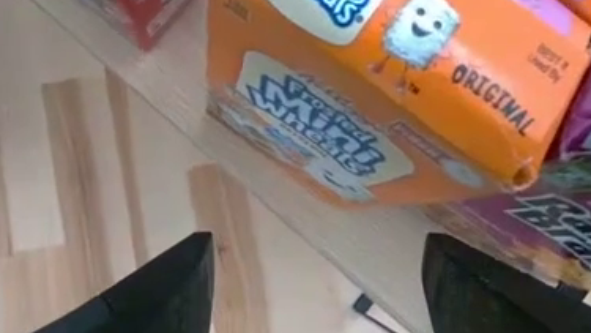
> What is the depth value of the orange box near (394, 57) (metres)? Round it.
About 0.09 m
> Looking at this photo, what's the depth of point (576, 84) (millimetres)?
About 99 mm
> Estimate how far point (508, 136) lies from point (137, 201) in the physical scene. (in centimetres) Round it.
About 29 cm
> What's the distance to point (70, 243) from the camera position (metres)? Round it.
About 0.33 m
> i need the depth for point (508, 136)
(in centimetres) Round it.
About 9 cm
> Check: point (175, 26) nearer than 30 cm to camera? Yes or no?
Yes
